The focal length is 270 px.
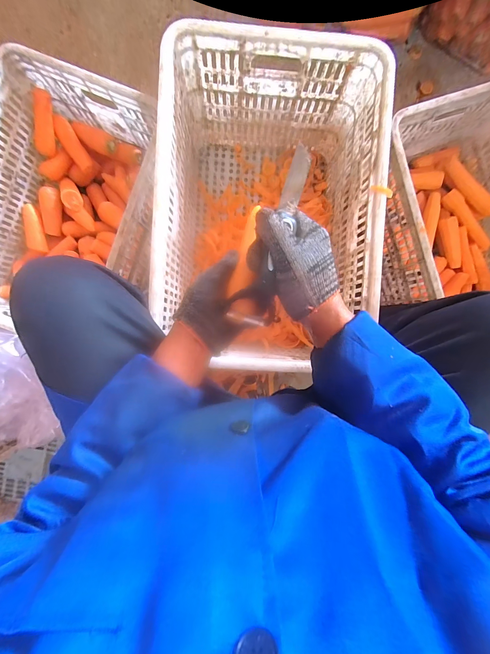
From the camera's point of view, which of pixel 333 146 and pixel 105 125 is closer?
pixel 105 125

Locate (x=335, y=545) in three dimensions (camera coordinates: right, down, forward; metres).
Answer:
(0.054, 0.131, 0.165)

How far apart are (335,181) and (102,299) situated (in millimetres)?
682

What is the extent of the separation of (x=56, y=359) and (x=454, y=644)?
16.14 inches

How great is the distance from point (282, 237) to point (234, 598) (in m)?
0.27

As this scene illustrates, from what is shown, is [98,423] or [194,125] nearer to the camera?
[98,423]

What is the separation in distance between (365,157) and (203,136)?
45.1cm

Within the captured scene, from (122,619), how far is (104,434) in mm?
171

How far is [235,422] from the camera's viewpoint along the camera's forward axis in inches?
11.53

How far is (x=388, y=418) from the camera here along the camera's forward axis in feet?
0.91

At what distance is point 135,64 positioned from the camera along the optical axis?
0.80 m

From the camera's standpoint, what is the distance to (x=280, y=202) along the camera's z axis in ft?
2.60

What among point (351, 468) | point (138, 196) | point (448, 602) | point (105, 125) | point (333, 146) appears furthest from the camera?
point (333, 146)

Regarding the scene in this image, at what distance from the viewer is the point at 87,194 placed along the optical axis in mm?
762

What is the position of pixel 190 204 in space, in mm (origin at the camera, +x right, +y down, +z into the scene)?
(-159, -355, 795)

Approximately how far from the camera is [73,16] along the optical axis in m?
0.79

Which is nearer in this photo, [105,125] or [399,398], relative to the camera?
[399,398]

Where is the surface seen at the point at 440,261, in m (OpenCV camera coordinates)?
(0.570, -0.191, 0.802)

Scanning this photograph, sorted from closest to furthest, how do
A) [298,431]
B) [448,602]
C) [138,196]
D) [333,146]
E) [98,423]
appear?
[448,602], [298,431], [98,423], [138,196], [333,146]

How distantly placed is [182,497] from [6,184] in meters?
0.80

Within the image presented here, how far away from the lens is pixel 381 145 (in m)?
0.50

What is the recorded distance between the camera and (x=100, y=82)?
0.53m

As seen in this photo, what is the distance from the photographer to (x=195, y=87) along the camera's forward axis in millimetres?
609
